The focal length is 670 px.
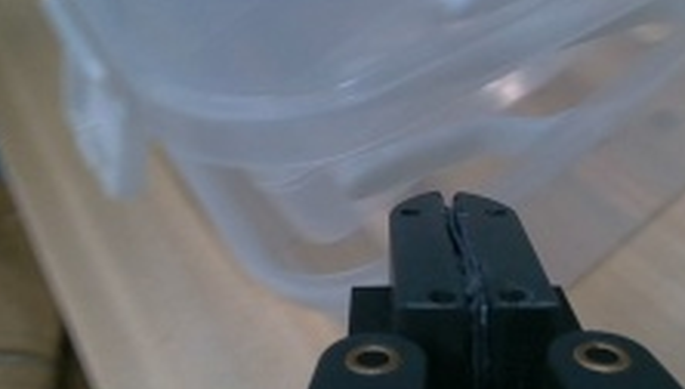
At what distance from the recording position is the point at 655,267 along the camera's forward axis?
0.232 m

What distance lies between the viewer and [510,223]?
0.105 m

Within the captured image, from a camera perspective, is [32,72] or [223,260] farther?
[32,72]

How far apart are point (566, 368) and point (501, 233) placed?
0.034 meters

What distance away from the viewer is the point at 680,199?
0.243m

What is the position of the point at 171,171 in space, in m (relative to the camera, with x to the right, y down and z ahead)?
(-0.083, -0.011, 0.334)

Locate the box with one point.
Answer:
(405, 1)

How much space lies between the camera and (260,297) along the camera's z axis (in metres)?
0.279

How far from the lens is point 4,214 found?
35.9 cm

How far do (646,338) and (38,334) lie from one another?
9.67 inches

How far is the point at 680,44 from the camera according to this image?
0.524ft

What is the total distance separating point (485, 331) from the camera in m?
0.079

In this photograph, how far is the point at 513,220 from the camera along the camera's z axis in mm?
107

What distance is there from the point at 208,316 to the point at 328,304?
5.8 cm

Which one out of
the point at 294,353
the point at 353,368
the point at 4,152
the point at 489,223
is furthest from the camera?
the point at 4,152

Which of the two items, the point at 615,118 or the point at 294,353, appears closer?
the point at 615,118

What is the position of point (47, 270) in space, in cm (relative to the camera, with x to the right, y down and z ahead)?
(-13.9, 3.6, 32.8)

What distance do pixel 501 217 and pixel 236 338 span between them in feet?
0.614
